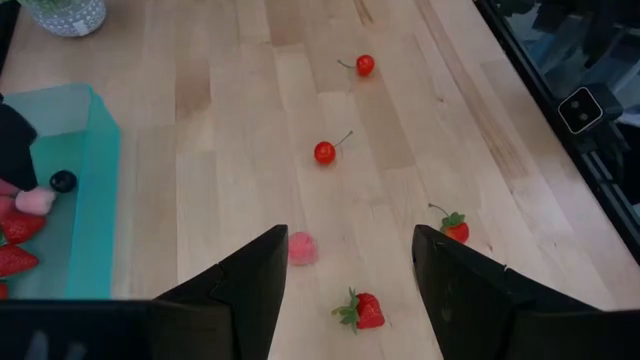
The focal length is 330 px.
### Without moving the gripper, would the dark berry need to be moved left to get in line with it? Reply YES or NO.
NO

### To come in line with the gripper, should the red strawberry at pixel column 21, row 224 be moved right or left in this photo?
right

